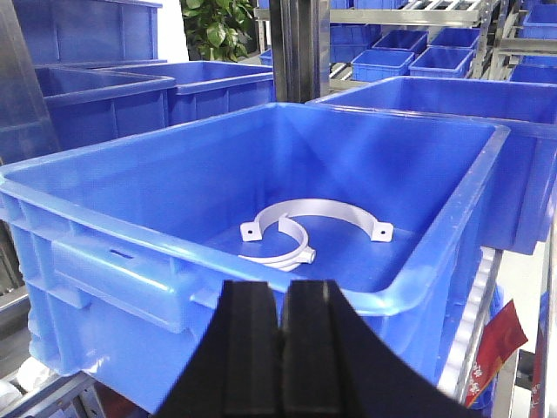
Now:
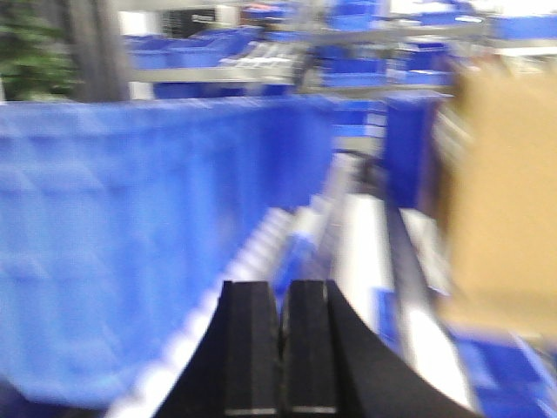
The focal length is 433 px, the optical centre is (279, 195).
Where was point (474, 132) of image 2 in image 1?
out of view
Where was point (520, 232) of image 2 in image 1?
out of view
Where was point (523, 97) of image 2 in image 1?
out of view
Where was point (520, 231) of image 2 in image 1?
out of view
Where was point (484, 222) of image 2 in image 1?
out of view
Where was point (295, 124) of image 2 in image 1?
[529, 151]
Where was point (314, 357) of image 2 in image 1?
on the gripper
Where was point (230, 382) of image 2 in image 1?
on the gripper
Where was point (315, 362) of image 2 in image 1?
on the gripper
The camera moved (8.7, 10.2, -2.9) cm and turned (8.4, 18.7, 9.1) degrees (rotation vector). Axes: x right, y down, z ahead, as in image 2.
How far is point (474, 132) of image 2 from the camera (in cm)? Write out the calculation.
Same point in image 1: out of view, so can't triangulate
Estimated depth ≈ 26.3 cm
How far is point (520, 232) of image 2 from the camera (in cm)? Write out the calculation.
Same point in image 1: out of view, so can't triangulate
Estimated depth ≈ 26.9 cm
